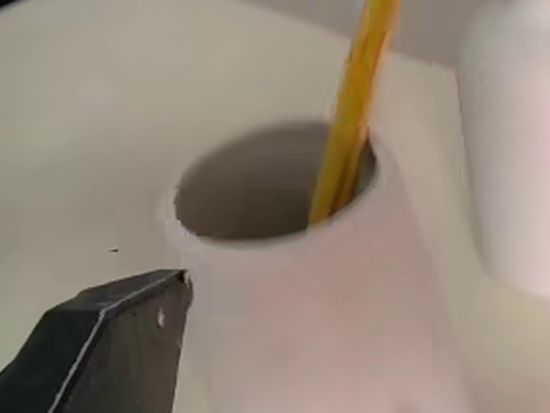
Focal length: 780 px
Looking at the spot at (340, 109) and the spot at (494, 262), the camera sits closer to the spot at (340, 109).
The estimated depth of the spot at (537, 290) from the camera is 31 centimeters.
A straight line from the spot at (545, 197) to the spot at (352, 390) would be 14 centimeters long.
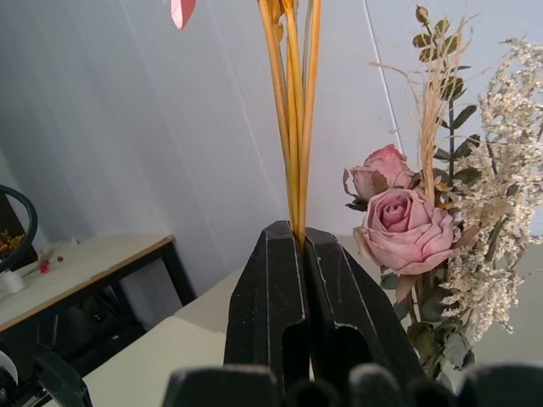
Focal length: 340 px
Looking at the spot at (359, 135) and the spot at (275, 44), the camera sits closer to the spot at (275, 44).
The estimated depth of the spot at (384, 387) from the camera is 5 centimeters.
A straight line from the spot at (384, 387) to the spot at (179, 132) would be 110 centimeters long.
